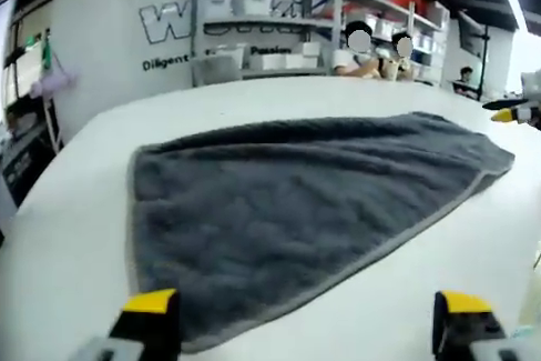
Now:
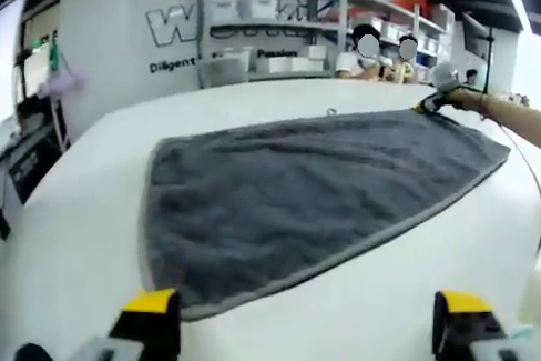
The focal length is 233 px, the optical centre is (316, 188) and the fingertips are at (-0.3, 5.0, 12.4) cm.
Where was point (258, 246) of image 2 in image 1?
[254, 269]
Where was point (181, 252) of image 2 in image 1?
[174, 280]
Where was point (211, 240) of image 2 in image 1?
[205, 263]
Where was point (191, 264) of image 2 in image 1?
[186, 294]
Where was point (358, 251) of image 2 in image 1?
[356, 269]
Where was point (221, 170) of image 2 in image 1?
[212, 179]
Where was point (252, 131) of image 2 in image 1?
[243, 134]
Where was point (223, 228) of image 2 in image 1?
[216, 246]
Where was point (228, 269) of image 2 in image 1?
[226, 299]
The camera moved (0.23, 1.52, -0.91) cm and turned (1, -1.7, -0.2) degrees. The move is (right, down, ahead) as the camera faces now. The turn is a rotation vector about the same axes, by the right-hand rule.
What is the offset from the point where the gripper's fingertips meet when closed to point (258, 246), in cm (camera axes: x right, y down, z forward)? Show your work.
Match in image 1: (254, 269)
Lens distortion: too large to triangulate
Estimated depth ≈ 15.9 cm
Right of the camera ≈ -4.1 cm
Down from the camera ≈ 4.1 cm
From the fingertips = (right, down, depth) − fingertips = (-4.1, 4.1, 15.9) − (-0.3, 5.0, 12.4) = (-3.8, -0.9, 3.5) cm
Is that point where the fingertips would close? no
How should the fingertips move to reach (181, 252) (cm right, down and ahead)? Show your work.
Match in image 1: (174, 280)
Lens distortion: too large to triangulate
Estimated depth ≈ 14.3 cm
Right of the camera ≈ -9.8 cm
Down from the camera ≈ 4.6 cm
From the fingertips = (right, down, depth) − fingertips = (-9.8, 4.6, 14.3) − (-0.3, 5.0, 12.4) = (-9.5, -0.4, 1.9) cm
Is that point where the fingertips would close? no
